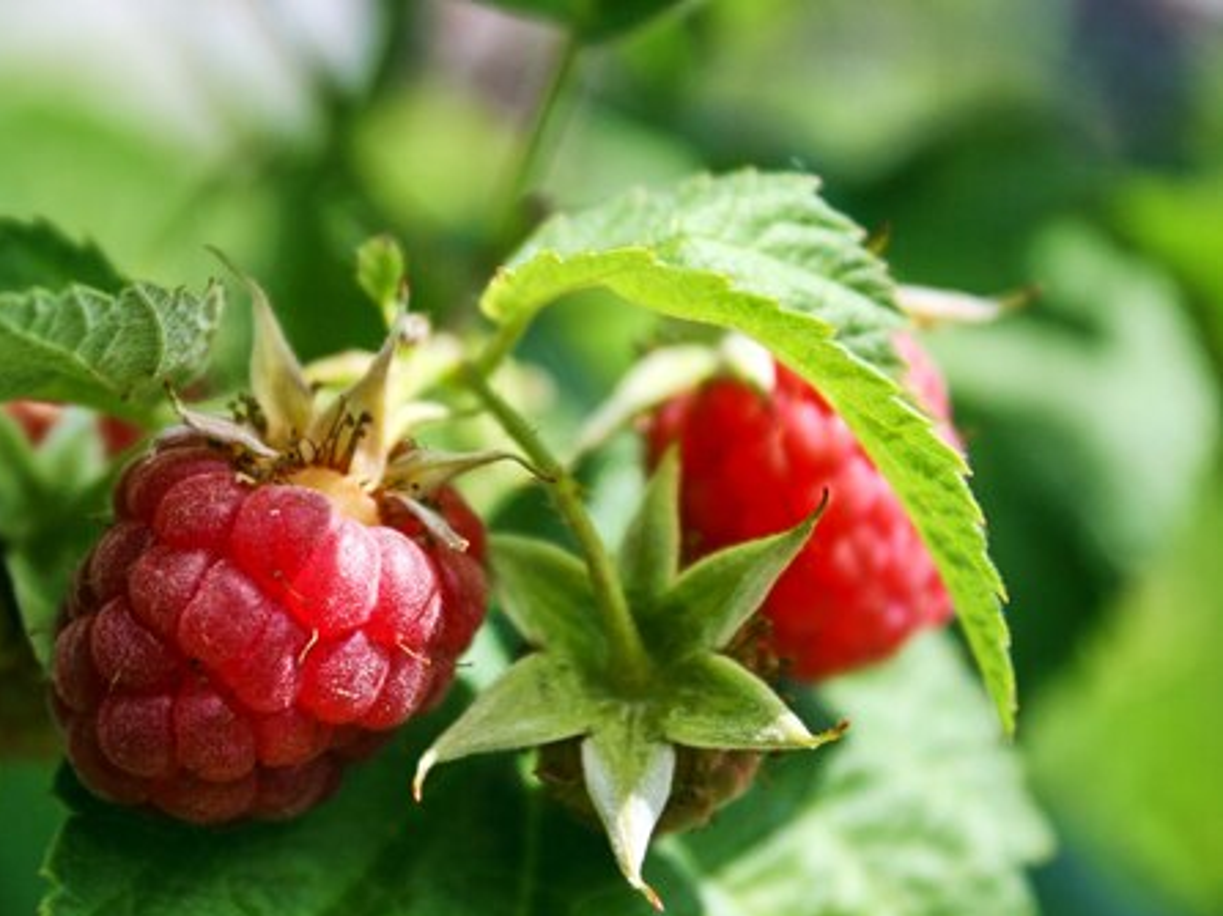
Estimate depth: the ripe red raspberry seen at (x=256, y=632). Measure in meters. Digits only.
0.151
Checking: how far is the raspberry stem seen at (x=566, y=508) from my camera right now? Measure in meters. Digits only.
0.159
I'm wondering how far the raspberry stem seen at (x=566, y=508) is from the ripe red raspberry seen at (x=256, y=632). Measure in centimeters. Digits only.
1.7
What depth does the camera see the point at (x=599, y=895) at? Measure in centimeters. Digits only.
16.6
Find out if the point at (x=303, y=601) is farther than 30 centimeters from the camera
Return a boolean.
False
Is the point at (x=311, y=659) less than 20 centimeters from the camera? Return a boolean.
True
